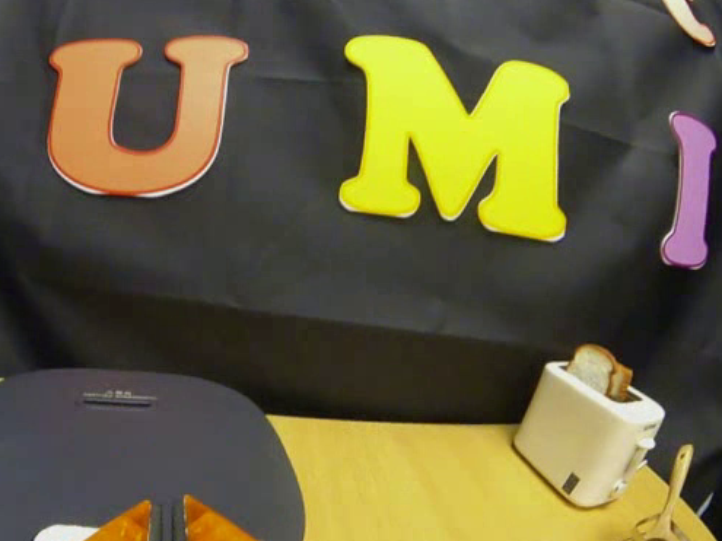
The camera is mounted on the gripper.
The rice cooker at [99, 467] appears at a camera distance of 17 cm.
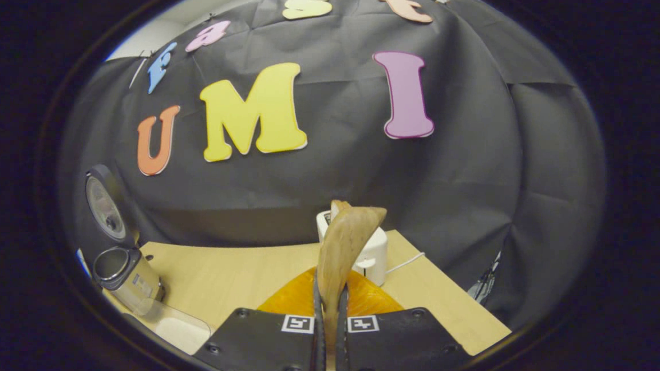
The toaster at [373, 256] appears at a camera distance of 32 cm.
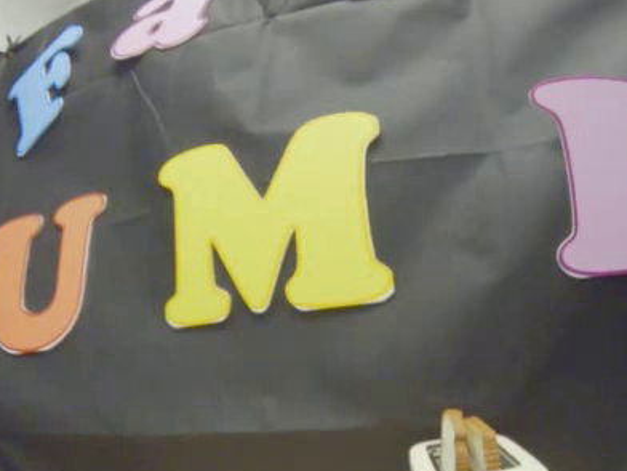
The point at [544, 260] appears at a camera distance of 59 cm.
